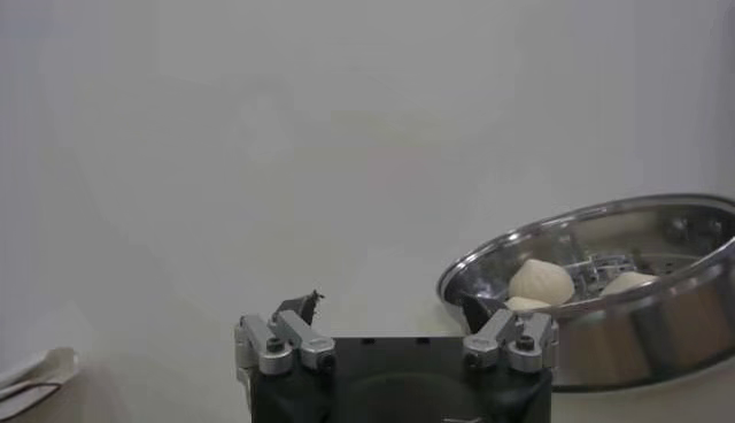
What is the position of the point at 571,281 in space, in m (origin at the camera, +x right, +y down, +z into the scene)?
(0.246, 0.082, 0.457)

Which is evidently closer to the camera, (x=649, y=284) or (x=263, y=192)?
(x=649, y=284)

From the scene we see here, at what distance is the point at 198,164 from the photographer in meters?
0.650

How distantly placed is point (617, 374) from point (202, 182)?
628 millimetres

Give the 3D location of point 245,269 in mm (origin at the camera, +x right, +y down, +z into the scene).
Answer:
(-222, 100, 673)

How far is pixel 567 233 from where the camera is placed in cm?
50.6

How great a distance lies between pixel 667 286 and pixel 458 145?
18.42 inches

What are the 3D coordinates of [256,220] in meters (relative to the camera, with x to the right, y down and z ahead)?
(-0.199, 0.012, 0.668)

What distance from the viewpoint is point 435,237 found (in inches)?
27.66

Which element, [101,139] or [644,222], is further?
[101,139]

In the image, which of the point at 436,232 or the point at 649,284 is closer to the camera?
the point at 649,284

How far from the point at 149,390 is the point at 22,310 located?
0.251 m

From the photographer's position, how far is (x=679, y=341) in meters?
0.264

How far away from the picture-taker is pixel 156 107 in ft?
2.084

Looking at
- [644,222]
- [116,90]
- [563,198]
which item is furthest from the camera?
[563,198]

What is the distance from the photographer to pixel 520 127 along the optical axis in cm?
70.3

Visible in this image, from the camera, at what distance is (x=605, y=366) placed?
0.905 feet

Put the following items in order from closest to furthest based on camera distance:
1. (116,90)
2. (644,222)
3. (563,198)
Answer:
(644,222) → (116,90) → (563,198)

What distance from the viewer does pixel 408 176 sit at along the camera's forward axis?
27.08 inches

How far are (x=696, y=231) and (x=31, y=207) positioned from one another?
3.110 ft

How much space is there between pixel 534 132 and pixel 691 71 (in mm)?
348

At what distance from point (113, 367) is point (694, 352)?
0.808m

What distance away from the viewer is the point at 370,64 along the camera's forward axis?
663 mm
